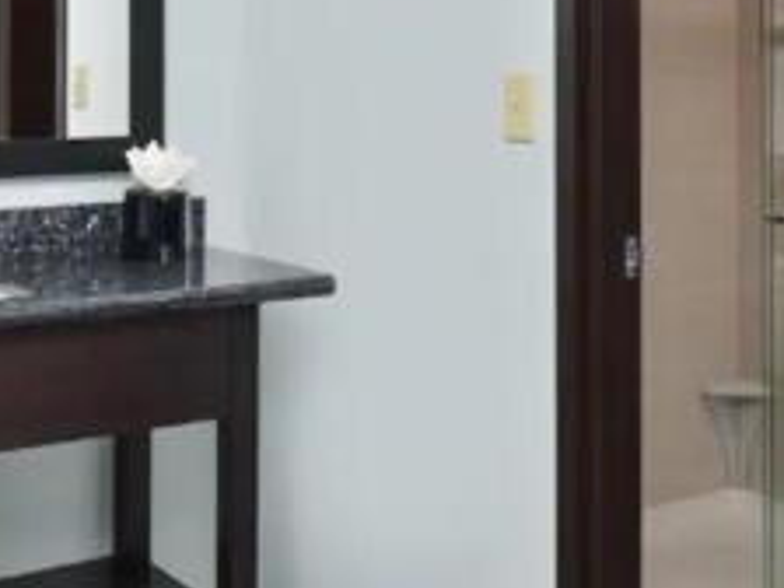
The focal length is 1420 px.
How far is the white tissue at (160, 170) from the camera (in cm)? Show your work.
Edge pixels: (126, 164), (196, 164)
Physical size ≈ 13.0 cm
Apparent size = 196 − 126 = 70 px
Distance = focal length × physical size / apparent size = 1420 × 13.0 / 70 = 263.7 cm
